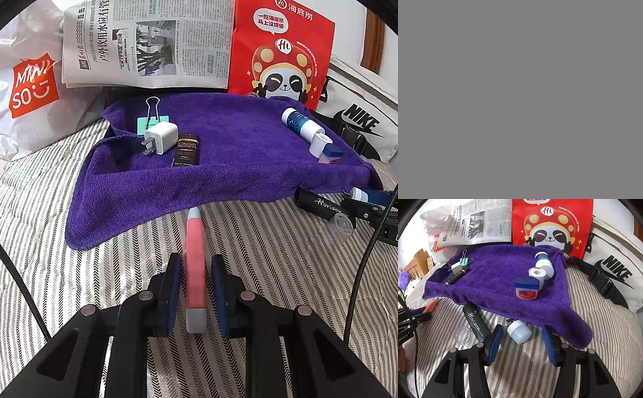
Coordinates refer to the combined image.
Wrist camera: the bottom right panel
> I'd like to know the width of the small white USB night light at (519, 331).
Roughly 2.3 cm.
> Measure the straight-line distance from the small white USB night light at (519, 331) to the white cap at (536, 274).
That's roughly 10.2 cm.
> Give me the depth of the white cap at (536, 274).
About 15.8 cm from the camera.
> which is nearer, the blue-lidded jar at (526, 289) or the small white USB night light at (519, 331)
It's the small white USB night light.
